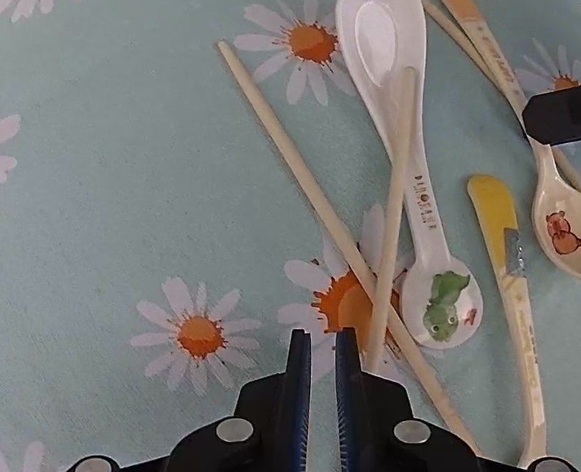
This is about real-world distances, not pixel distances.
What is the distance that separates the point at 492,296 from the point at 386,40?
0.337 feet

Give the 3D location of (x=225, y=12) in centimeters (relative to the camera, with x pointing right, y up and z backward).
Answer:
(-2.8, 9.0, -16.8)

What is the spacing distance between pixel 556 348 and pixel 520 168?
0.08 metres

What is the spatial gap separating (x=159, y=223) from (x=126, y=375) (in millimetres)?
49

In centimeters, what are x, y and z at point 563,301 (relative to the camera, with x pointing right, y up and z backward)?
(11.0, -2.7, -15.9)

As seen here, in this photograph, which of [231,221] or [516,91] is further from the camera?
[516,91]

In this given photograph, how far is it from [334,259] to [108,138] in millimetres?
88

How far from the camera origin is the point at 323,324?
14.3 centimetres

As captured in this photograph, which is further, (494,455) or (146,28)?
(146,28)

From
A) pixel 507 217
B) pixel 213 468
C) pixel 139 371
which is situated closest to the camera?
pixel 213 468

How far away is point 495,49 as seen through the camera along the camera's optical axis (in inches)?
6.89

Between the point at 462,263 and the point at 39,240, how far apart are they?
145 mm

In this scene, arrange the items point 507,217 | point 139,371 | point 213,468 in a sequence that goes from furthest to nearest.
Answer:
1. point 507,217
2. point 139,371
3. point 213,468

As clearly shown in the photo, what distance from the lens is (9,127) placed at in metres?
0.14

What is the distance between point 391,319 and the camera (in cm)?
14.6

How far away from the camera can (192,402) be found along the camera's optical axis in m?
0.13

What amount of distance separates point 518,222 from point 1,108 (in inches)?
8.13

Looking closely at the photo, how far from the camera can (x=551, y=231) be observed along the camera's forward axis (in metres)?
0.16

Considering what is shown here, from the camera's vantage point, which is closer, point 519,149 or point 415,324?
point 415,324

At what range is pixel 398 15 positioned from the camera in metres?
0.15

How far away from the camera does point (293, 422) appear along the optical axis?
8.3 centimetres

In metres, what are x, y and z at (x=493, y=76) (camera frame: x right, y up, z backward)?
(0.086, 0.069, -0.174)

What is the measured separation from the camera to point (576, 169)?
0.18m
